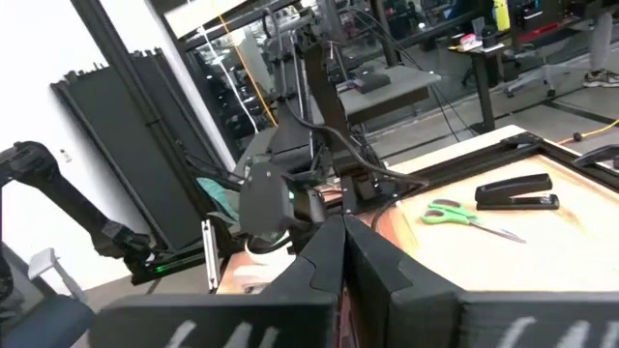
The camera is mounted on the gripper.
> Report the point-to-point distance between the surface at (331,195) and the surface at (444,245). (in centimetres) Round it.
34 centimetres
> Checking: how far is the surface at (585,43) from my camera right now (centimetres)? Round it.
300 centimetres
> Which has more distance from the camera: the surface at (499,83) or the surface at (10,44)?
the surface at (499,83)
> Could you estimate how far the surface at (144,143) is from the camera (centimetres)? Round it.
278 centimetres
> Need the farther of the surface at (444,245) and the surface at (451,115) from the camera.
the surface at (451,115)
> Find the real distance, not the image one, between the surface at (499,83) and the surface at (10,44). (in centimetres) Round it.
443 centimetres
